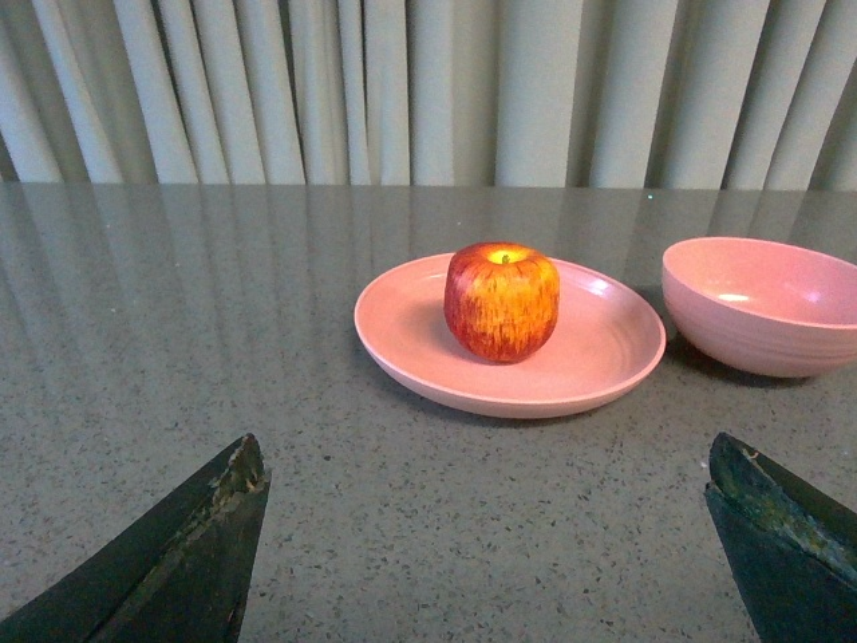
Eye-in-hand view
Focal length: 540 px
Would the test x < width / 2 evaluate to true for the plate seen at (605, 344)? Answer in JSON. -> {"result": "no"}
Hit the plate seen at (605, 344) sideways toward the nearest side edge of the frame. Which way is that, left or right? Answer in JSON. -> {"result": "right"}
